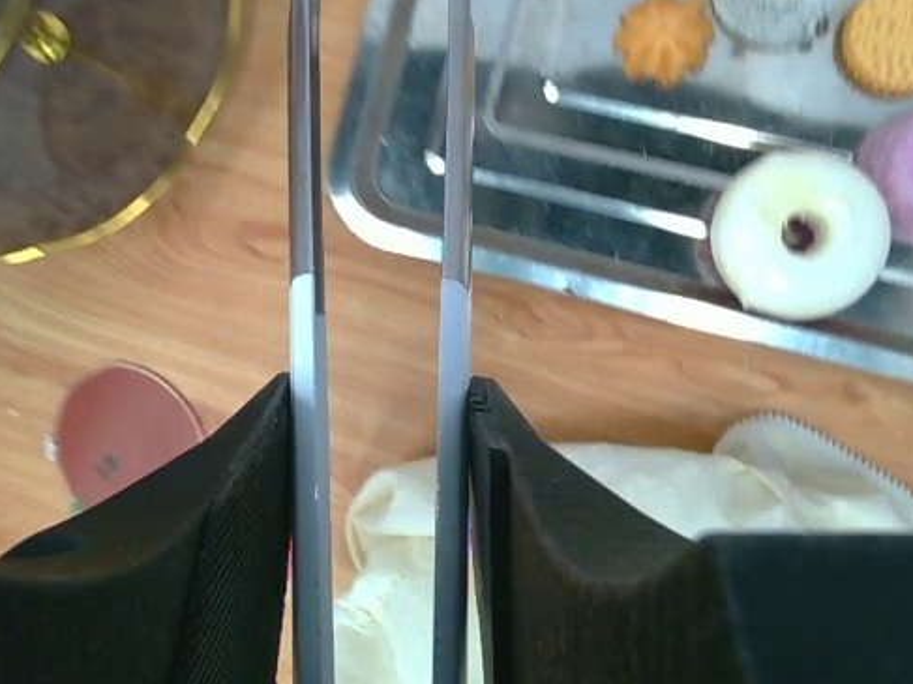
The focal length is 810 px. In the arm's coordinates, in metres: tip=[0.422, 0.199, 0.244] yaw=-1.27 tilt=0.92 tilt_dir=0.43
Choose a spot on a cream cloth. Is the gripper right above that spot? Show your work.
Cream cloth: at (777, 482)
Going straight down, the gripper lands at: (490, 355)
Error right in the image: about 0.113 m
Error up in the image: about -0.044 m
Image right, in the arm's axes = (cos(yaw), sin(yaw)) = (cos(-1.27), sin(-1.27)) = (0.296, -0.955)
Image up, in the arm's axes = (-sin(yaw), cos(yaw)) = (0.955, 0.296)
Move = error right * image right + error up * image up = 0.113 * (0.296, -0.955) + (-0.044) * (0.955, 0.296) = (-0.009, -0.121) m
Target = tip + move = (0.422, 0.199) + (-0.009, -0.121) = (0.413, 0.078) m
Length of the move = sqrt((-0.009)^2 + (-0.121)^2) = 0.121 m
Lined up (within 0.02 m)? 0.121 >= 0.02, so no
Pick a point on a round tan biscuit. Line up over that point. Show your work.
Round tan biscuit: at (904, 29)
Going straight down, the gripper lands at: (490, 355)
Error right in the image: about 0.175 m
Error up in the image: about 0.138 m
Image right, in the arm's axes = (cos(yaw), sin(yaw)) = (cos(-1.27), sin(-1.27)) = (0.296, -0.955)
Image up, in the arm's axes = (-sin(yaw), cos(yaw)) = (0.955, 0.296)
Move = error right * image right + error up * image up = 0.175 * (0.296, -0.955) + 0.138 * (0.955, 0.296) = (0.184, -0.126) m
Target = tip + move = (0.422, 0.199) + (0.184, -0.126) = (0.606, 0.073) m
Length of the move = sqrt(0.184^2 + (-0.126)^2) = 0.223 m
Lined up before the move (within 0.02 m)? 0.223 >= 0.02, so no
